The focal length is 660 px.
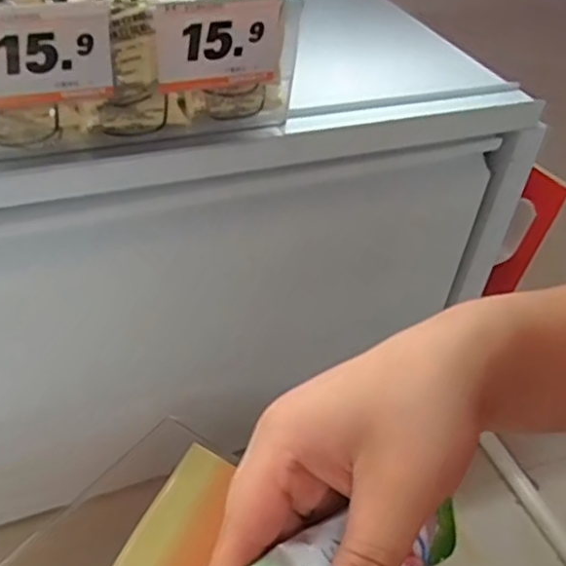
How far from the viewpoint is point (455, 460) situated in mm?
217

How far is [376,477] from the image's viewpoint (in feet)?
0.696

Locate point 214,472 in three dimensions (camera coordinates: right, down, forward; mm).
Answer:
(-57, 159, 550)

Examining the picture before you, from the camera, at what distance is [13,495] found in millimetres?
620

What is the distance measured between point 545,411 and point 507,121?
13.99 inches

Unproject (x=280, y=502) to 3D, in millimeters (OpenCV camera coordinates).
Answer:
(-1, 72, 217)

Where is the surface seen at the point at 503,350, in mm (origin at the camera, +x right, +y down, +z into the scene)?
(80, 24, 242)

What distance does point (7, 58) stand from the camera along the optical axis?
375 mm

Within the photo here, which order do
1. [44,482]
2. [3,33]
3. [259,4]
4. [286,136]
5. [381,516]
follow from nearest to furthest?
[381,516] < [3,33] < [259,4] < [286,136] < [44,482]

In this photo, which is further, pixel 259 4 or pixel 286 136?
pixel 286 136

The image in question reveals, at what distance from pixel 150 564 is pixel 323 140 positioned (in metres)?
0.360

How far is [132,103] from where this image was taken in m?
0.435

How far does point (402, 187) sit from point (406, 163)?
26 mm

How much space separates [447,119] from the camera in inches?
21.14

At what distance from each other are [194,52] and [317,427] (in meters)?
0.285

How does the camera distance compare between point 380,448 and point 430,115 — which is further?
point 430,115

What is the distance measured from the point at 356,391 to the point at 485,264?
53.5cm

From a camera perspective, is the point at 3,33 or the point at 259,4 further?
the point at 259,4

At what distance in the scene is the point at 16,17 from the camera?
36.2 cm

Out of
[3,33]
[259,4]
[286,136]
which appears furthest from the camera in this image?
[286,136]

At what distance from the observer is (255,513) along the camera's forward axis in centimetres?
21.6

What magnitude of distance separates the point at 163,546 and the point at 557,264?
88.6 centimetres

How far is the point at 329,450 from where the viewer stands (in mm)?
216
